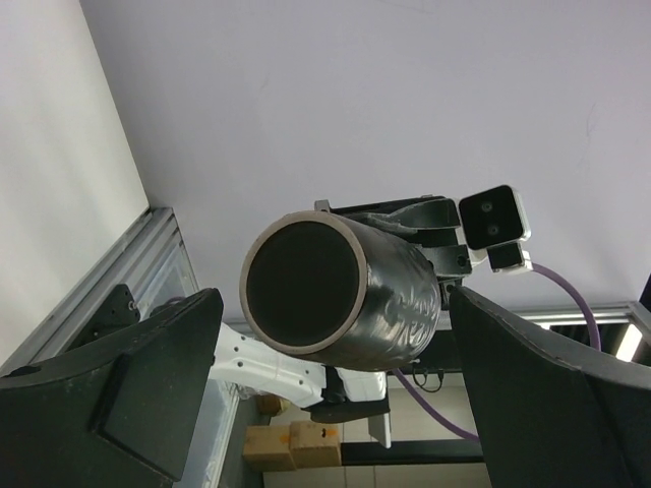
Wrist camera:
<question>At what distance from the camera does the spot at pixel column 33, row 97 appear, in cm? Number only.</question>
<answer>42.7</answer>
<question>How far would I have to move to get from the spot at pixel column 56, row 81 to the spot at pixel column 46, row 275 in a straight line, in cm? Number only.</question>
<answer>22.8</answer>
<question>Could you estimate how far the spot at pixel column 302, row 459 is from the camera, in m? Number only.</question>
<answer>3.777</answer>
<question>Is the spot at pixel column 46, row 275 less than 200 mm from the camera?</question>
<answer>no</answer>
